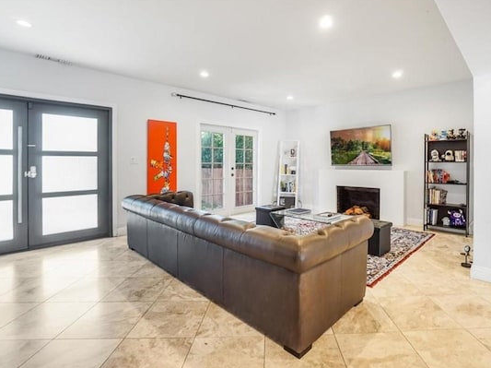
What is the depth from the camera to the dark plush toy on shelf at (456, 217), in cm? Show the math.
Edge pixels: (448, 217), (465, 217)
True size across the view ≈ 29.2 cm
Size in the image = 465 - 448 = 17 px
Focal length ≈ 280 px
Depth = focal length × true size / size in the image = 280 × 29.2 / 17 = 480.9 cm
